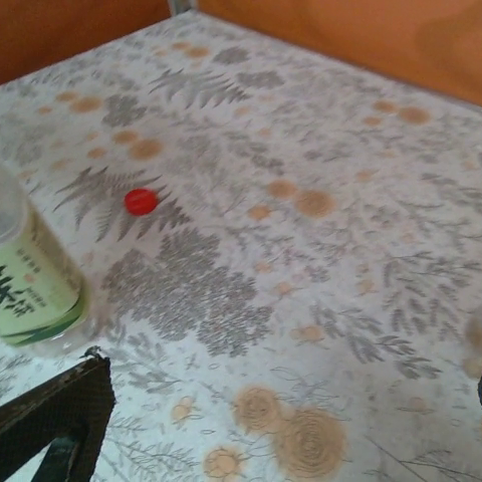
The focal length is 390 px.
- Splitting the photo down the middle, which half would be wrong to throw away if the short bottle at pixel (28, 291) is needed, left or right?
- Left
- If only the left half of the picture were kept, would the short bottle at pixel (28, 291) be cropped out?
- No
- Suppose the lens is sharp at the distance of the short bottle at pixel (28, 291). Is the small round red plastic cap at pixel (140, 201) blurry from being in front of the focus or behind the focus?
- Behind the focus
